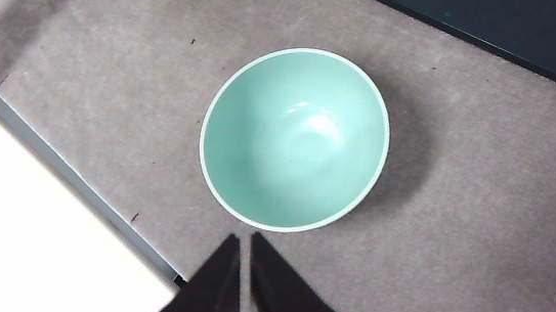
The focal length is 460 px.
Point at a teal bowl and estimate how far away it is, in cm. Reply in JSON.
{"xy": [295, 138], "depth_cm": 34.2}
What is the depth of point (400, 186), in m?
0.307
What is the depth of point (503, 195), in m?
0.284
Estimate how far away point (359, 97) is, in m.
0.305
